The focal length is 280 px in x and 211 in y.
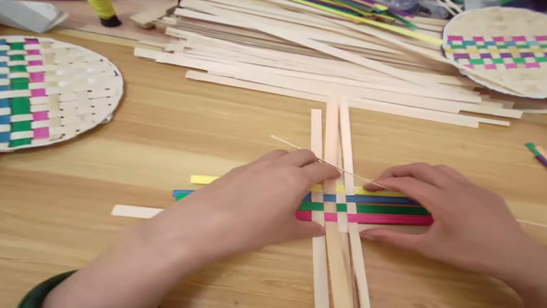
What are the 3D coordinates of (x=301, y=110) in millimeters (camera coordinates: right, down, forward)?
(32, -61, 323)

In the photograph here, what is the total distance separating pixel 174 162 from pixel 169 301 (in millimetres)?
153

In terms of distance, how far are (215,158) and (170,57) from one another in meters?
0.175

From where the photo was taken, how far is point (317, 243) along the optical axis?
0.224 metres

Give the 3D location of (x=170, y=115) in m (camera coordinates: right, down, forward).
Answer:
(-0.101, -0.049, 0.308)

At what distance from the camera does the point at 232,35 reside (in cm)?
36.3

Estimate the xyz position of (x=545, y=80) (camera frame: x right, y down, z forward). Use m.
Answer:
(0.317, -0.113, 0.324)

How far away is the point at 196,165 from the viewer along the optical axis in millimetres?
268

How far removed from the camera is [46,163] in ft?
0.880

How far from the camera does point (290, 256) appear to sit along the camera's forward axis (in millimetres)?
217

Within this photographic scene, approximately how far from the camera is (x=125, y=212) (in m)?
0.216

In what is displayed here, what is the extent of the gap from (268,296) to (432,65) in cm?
37.8

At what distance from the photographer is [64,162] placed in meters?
0.269

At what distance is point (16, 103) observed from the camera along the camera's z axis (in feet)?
0.981

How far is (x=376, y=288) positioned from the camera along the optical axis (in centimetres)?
20.3

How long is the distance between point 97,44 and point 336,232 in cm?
37.5

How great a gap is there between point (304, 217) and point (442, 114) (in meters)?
0.239
